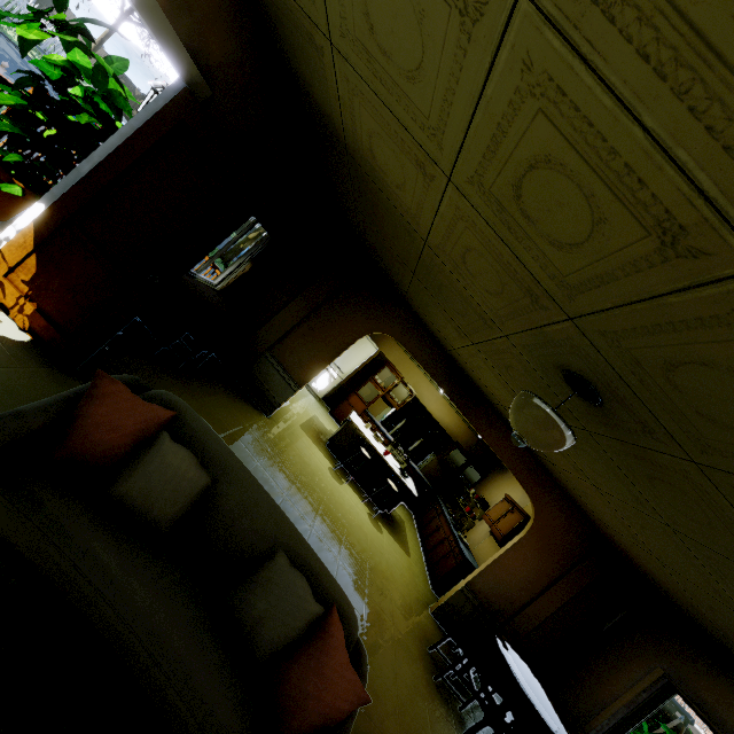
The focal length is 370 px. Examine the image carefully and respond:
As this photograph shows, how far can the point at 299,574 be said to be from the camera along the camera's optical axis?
1.91 metres

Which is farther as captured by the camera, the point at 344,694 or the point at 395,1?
the point at 344,694

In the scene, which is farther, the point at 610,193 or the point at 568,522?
the point at 568,522

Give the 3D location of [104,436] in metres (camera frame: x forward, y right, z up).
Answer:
(1.67, -1.19, -0.31)

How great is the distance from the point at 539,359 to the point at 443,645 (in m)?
4.76

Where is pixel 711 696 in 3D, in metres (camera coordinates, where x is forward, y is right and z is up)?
(4.22, 3.96, -3.79)

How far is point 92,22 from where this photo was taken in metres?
2.92

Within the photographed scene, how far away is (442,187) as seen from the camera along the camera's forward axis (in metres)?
2.13

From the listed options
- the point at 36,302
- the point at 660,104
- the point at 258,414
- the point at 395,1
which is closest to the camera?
the point at 660,104

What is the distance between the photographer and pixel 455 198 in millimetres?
2088

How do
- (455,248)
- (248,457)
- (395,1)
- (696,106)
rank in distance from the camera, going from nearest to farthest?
(696,106) → (395,1) → (455,248) → (248,457)

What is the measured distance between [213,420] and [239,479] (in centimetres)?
249

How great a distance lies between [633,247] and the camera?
1291 millimetres

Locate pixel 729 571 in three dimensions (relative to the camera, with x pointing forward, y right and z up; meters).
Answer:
(2.57, 2.54, -1.43)

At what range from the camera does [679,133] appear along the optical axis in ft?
3.04

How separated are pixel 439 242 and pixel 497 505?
22.3 feet

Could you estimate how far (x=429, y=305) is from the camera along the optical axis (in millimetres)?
4406

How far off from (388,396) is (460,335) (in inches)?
248

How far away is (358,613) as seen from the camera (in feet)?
12.8

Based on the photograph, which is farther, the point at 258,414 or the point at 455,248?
the point at 258,414

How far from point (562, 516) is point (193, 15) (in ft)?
23.1

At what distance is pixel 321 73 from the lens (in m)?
2.39

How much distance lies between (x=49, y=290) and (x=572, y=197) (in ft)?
11.3
